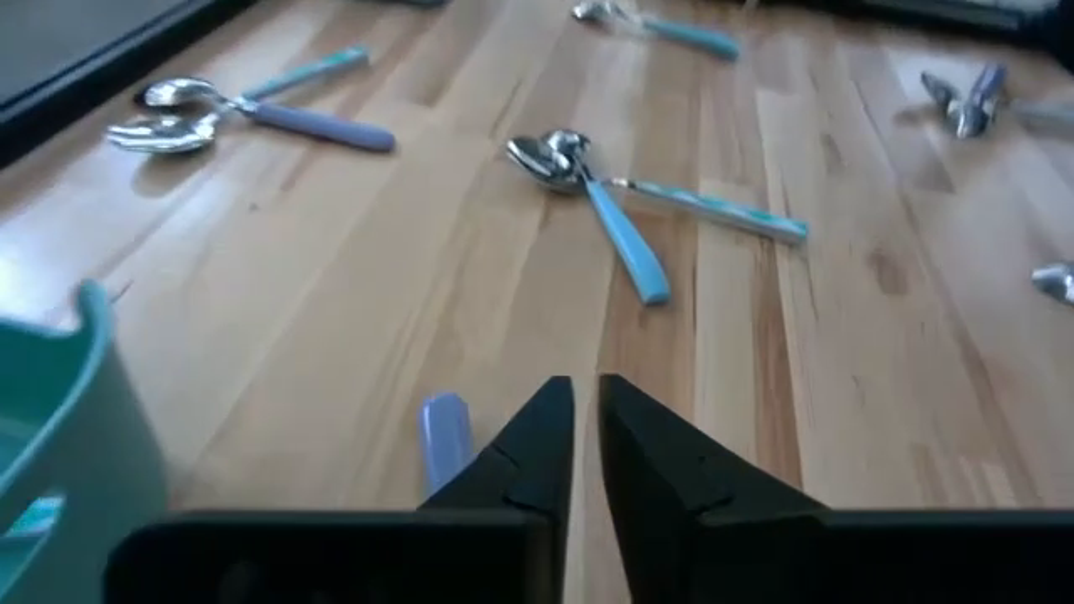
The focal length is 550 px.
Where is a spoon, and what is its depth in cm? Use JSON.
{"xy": [534, 156], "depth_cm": 31.6}
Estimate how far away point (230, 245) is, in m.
0.26
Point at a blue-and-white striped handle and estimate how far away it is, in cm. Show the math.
Pixel: (750, 218)
Edges: (622, 183), (806, 235)
Span in the image = √((806 - 622)² + (235 - 183)²) = 191 px
Physical span ≈ 10.9 cm
Depth = focal length × physical span / span in the image = 550 × 10.9 / 191 = 31.4 cm
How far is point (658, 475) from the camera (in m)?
0.07
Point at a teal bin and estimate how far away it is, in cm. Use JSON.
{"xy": [84, 489], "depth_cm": 13.6}
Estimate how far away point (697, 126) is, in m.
0.38
